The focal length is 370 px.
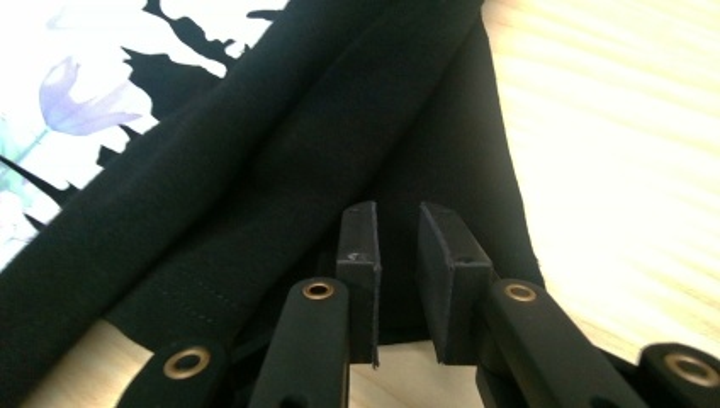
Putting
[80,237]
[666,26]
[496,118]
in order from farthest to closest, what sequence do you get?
[666,26], [496,118], [80,237]

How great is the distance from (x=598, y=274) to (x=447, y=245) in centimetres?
6.8

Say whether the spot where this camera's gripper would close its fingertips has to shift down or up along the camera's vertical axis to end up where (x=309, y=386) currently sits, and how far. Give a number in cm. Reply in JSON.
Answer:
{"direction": "down", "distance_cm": 1.7}

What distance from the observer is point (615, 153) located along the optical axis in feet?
0.412

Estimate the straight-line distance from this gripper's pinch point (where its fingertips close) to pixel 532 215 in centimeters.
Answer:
4.5

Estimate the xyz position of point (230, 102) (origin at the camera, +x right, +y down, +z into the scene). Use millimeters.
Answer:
(-36, -29, 103)

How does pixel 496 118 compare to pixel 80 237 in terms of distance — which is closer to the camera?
pixel 80 237

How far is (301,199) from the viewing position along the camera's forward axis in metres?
0.102

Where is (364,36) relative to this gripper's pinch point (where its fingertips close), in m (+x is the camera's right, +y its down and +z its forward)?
(-0.007, -0.064, 0.009)

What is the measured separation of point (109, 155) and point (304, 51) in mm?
73

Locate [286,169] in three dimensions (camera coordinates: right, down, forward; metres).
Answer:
(-0.021, -0.010, 0.105)

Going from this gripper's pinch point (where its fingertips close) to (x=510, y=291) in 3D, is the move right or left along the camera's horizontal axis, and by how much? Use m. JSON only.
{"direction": "right", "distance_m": 0.019}

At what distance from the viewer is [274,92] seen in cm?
10.8

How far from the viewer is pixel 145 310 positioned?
0.307ft

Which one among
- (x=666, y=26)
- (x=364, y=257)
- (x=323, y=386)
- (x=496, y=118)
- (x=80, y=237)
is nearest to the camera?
(x=323, y=386)

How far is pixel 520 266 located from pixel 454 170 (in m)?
0.032

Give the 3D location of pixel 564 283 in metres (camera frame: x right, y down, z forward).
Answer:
(0.063, 0.024, 0.113)

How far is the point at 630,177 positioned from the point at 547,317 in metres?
0.090

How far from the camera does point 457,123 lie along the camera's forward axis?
0.372 feet

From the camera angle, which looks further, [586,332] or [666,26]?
[666,26]

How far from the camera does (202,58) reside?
0.137 m

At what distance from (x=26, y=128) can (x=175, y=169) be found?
0.085m

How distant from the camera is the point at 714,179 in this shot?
0.400 ft

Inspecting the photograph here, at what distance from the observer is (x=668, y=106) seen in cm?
13.1

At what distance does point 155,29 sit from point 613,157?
0.179 meters

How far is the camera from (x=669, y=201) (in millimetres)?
120

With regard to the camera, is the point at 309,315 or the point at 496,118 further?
the point at 496,118
